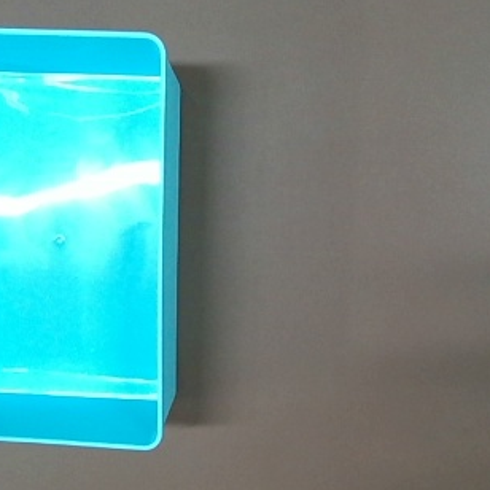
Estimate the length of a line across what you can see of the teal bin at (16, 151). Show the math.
Physical size ≈ 32.3 cm
Opposite edges: (7, 439), (13, 29)
Size in the image = √((13 − 7)² + (439 − 29)²) = 410 px
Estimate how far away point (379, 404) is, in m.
0.596
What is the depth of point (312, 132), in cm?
55.4
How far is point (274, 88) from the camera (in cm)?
54.8
